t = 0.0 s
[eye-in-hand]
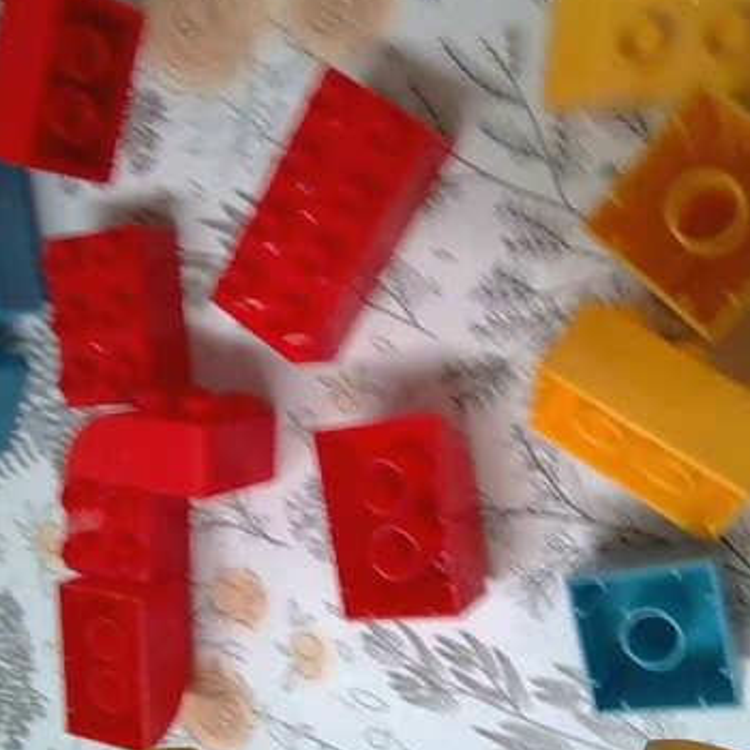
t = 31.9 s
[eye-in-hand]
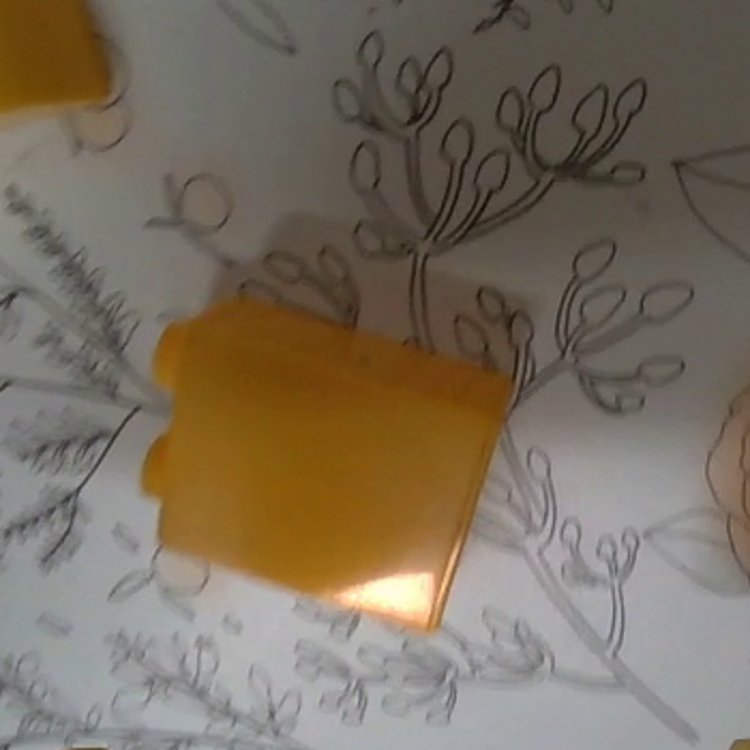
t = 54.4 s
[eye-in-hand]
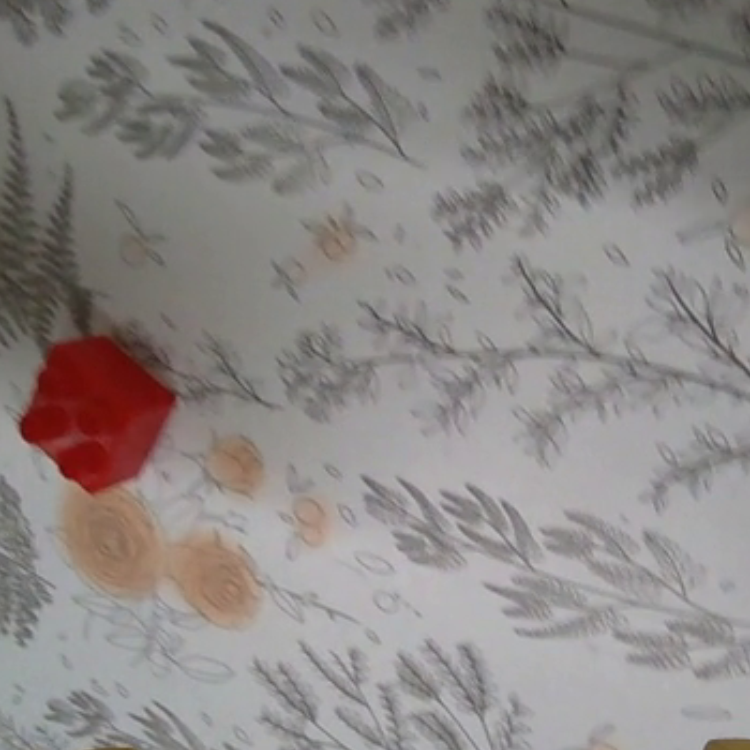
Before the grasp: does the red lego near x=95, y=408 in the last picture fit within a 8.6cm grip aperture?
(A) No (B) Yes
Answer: (B) Yes
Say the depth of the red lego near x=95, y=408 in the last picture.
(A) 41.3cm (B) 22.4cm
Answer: (B) 22.4cm
